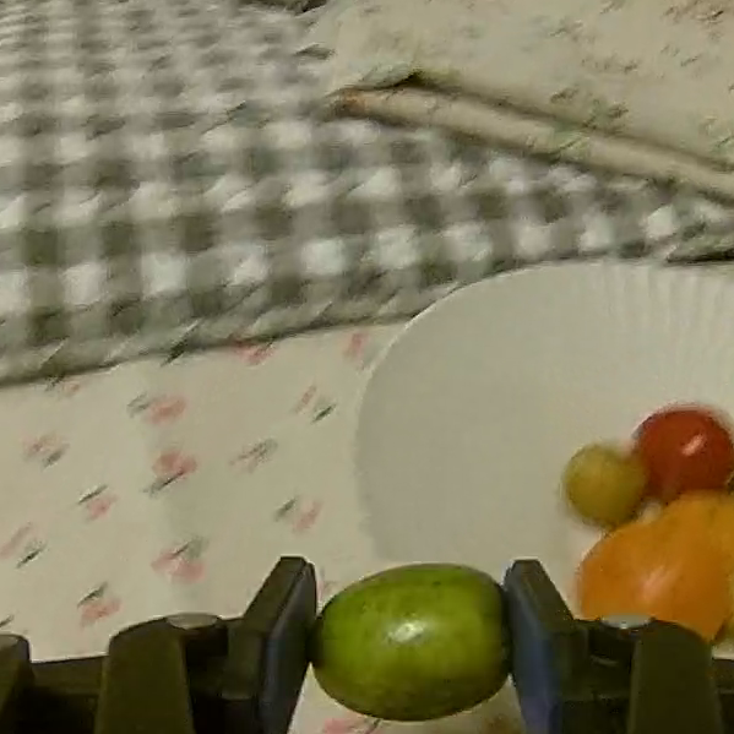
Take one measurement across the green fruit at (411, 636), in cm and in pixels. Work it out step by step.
Physical size ≈ 2.6 cm
Edge pixels: (411, 565), (411, 722)
Size in pixels = 722 - 565 = 157 px
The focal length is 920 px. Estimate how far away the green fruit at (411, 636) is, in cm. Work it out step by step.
Depth = focal length * physical size / size in pixels = 920 * 2.6 / 157 = 15.2 cm
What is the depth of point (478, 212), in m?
0.38
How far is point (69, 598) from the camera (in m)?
0.25
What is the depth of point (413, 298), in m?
0.36
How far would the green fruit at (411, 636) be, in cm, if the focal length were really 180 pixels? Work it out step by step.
Depth = focal length * physical size / size in pixels = 180 * 2.6 / 157 = 3.0 cm
